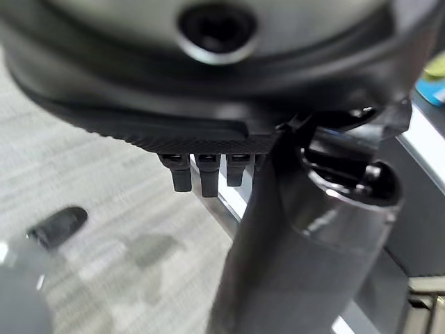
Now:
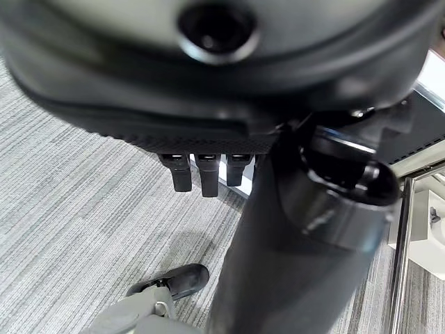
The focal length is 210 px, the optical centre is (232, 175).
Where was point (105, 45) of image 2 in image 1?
on the gripper
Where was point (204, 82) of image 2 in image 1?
on the gripper
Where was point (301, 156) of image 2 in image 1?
on the gripper
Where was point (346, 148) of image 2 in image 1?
on the gripper
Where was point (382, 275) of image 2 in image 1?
out of view
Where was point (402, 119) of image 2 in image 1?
on the gripper
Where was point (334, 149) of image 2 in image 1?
on the gripper
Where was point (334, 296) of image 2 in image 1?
on the gripper
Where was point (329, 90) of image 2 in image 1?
on the gripper
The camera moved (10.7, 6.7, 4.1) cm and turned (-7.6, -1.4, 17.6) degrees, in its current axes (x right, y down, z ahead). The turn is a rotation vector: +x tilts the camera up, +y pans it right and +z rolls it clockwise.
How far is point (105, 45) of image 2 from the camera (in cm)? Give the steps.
In image 1: it moves with the camera, so can't triangulate
Depth ≈ 4.4 cm
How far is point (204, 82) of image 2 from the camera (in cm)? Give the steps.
In image 1: it moves with the camera, so can't triangulate
Depth ≈ 5.2 cm
